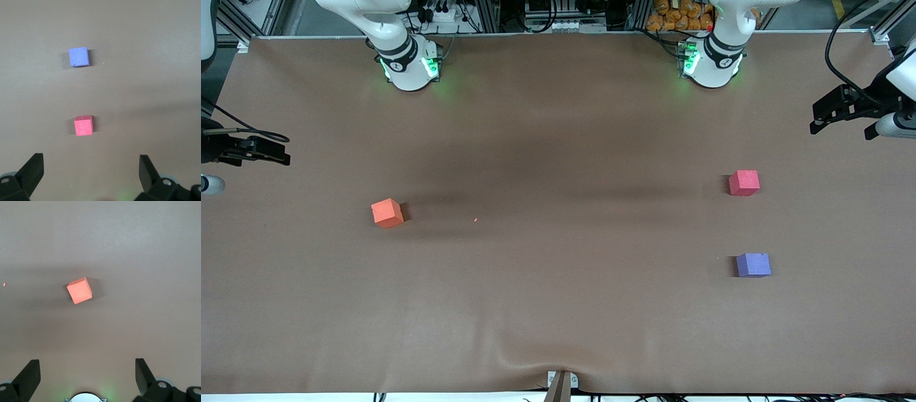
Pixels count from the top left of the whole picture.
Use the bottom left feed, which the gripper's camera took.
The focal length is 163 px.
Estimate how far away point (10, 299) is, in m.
0.57
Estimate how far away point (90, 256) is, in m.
0.53
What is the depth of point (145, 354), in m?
0.65
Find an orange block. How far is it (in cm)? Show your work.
Position in the image: (80, 290)
Opposite edges: (70, 294), (89, 286)
Size in pixels = √((89 - 70)² + (294 - 286)²) = 21 px
Actual size ≈ 6.6 cm
Depth = focal length · actual size / size in pixels = 163 · 6.6 / 21 = 51.2 cm
